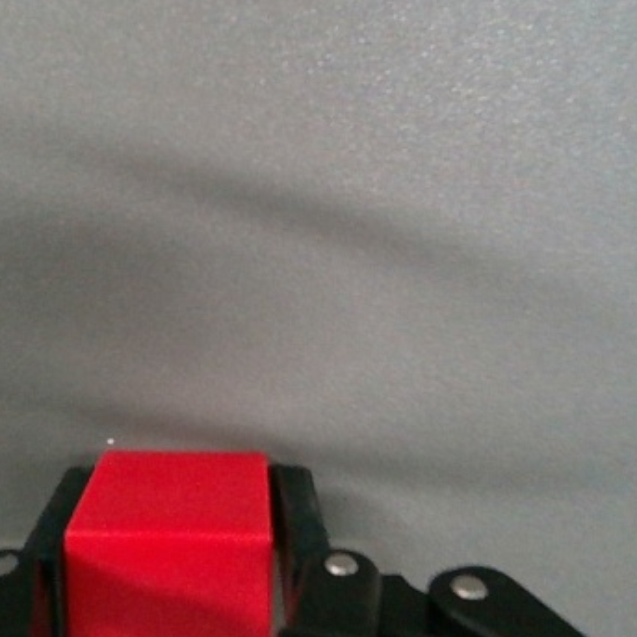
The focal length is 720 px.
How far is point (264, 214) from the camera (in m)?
0.151
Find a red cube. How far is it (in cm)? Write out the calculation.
Location: (171, 530)
Edge pixels: (67, 579), (270, 579)
Apparent size = 270 - 67 = 203 px
Physical size ≈ 3.5 cm
Depth = focal length * physical size / apparent size = 720 * 3.5 / 203 = 12.4 cm
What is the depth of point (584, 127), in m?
0.148
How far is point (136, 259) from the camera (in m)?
0.152
